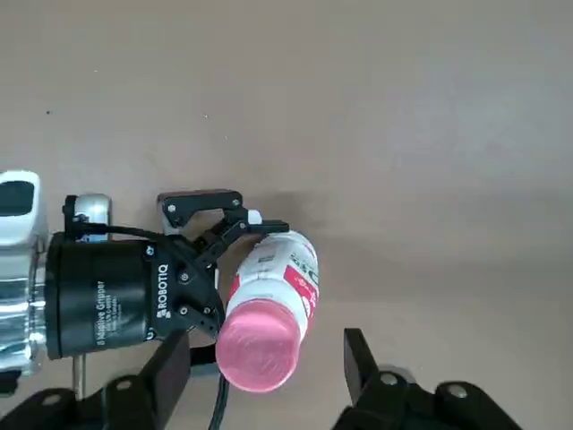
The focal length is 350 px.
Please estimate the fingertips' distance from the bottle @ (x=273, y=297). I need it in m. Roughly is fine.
0.03
